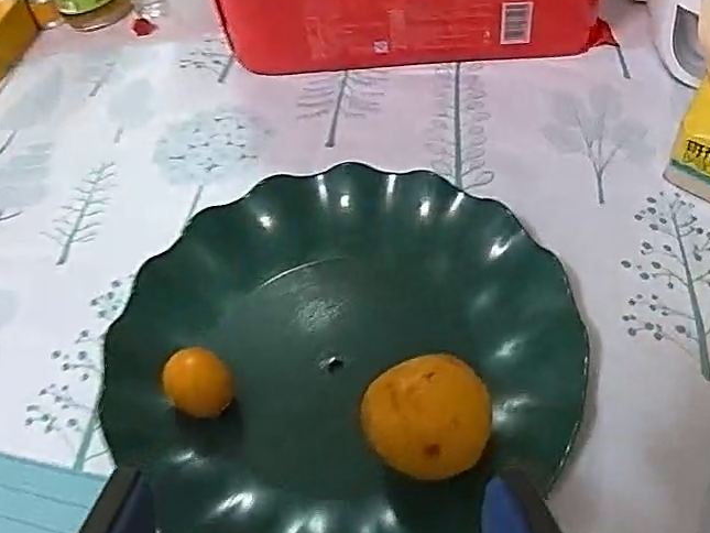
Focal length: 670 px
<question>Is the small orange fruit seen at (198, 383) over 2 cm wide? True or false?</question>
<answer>True</answer>
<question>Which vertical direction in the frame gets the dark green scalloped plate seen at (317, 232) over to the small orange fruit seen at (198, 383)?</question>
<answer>down</answer>
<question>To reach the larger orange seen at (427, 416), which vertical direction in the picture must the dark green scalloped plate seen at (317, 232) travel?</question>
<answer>down</answer>
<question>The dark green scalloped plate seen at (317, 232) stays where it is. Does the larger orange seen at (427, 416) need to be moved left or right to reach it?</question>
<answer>left</answer>
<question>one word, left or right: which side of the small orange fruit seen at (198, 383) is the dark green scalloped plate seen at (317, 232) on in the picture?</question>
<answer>right</answer>
